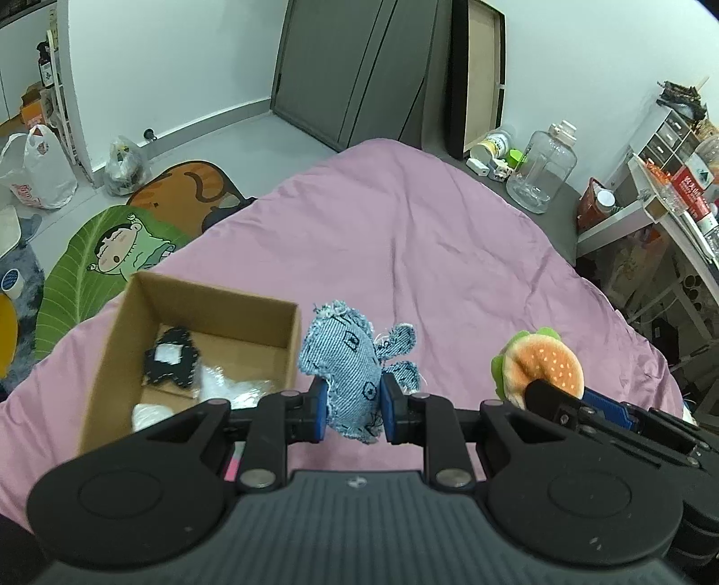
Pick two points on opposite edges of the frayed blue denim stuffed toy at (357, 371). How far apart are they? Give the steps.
Actual span ≈ 5.1 cm
Endpoints: (338, 431), (372, 329)
Span in the image = √((372 − 338)² + (431 − 329)²) = 108 px
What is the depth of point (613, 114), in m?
0.645
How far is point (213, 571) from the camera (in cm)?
3.4
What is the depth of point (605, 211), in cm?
61.1
